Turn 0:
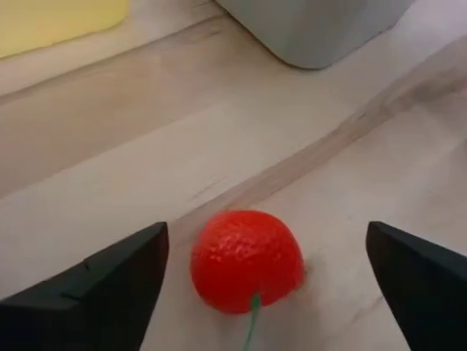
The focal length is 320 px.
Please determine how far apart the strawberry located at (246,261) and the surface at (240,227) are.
0.012 metres
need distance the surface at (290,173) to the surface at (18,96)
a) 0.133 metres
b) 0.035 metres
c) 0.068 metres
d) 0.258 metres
a)
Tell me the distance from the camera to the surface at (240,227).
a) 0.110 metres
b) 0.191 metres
a)
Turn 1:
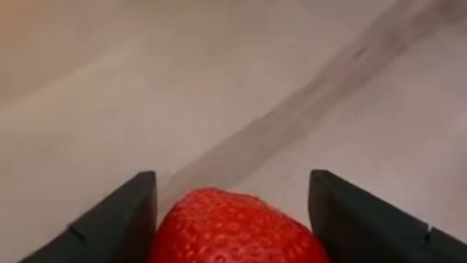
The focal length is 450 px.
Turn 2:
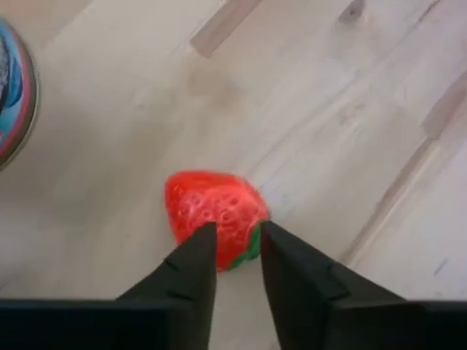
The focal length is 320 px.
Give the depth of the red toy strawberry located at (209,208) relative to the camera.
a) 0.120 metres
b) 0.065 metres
a)
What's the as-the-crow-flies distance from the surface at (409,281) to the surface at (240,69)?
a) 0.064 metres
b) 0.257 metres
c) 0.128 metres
c)
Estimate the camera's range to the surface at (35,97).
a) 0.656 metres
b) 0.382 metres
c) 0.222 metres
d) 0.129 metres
d)
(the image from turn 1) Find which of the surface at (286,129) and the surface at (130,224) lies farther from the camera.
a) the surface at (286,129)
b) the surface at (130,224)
a)
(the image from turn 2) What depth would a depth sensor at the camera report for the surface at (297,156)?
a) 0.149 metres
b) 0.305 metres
a)
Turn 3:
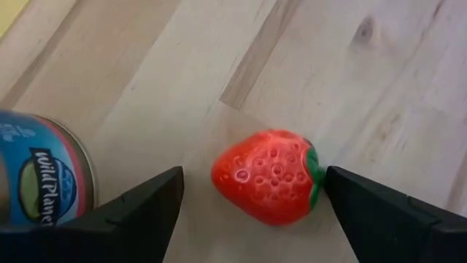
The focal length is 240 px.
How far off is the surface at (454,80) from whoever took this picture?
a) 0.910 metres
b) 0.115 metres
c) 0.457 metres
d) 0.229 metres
b)
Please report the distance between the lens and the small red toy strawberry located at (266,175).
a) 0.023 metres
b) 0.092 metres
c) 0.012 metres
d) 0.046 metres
b)
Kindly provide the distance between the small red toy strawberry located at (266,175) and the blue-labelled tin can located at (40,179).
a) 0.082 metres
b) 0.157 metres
a)
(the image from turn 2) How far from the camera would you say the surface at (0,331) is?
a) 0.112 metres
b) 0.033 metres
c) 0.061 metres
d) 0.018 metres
b)
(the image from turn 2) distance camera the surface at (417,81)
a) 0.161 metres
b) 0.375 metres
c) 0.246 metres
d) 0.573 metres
a)
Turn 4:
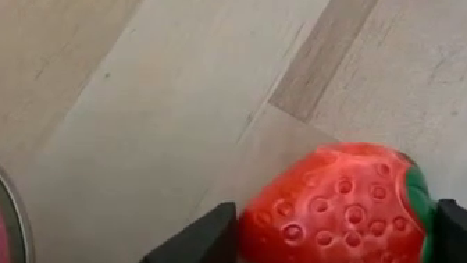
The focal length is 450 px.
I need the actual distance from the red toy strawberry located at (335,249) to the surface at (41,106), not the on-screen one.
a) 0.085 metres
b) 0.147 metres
a)
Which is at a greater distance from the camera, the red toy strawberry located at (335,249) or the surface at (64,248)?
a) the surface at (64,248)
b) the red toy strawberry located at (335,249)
a)
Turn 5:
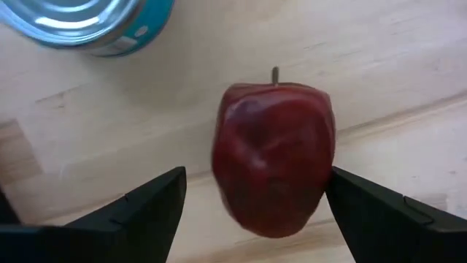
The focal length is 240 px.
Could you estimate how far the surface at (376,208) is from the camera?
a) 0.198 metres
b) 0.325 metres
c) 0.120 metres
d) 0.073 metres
d)
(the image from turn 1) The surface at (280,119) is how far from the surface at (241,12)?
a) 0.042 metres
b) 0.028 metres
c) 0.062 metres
a)
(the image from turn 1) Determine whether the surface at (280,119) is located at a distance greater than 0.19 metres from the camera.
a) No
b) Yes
a)
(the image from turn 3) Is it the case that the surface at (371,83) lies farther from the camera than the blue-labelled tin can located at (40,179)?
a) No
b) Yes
b)
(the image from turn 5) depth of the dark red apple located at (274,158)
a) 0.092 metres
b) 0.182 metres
a)
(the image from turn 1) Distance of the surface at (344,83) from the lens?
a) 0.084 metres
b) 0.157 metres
b)
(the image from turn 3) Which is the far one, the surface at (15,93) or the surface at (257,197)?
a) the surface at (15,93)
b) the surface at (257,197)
a)
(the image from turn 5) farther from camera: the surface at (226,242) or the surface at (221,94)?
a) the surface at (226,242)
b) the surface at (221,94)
a)
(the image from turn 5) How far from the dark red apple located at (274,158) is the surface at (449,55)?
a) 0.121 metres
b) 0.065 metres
a)
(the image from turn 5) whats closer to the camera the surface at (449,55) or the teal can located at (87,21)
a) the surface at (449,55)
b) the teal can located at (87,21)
b)
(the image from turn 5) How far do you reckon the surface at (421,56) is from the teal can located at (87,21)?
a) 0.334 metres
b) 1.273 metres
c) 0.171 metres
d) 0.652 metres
c)
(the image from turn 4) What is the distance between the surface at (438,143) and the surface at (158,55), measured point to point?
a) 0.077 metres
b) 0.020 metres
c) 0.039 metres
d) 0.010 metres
a)
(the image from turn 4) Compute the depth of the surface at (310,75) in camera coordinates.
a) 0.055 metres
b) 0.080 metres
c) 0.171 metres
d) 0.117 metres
d)
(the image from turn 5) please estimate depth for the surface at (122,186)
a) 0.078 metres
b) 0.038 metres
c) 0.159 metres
c)
